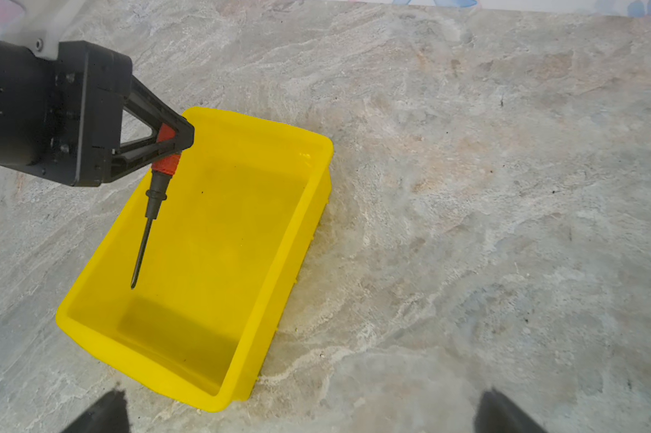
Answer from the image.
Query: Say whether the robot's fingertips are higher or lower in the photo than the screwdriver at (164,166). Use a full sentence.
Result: The robot's fingertips are lower in the photo.
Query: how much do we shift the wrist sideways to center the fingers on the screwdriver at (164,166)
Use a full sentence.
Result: In the left-right direction, the screwdriver at (164,166) is displaced from the claw by 3.9 inches left.
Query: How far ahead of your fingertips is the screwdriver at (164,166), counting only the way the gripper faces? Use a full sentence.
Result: Along the tool axis, the screwdriver at (164,166) sits beyond the tool tip by 7.4 inches.
